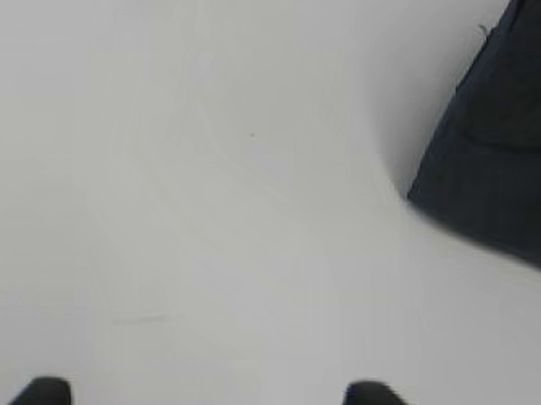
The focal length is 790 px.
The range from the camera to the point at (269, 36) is 18.2 inches.
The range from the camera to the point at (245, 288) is 13.7 inches.
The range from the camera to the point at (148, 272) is 13.8 inches.
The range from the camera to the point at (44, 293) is 13.4 inches.
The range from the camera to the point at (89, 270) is 13.8 inches.
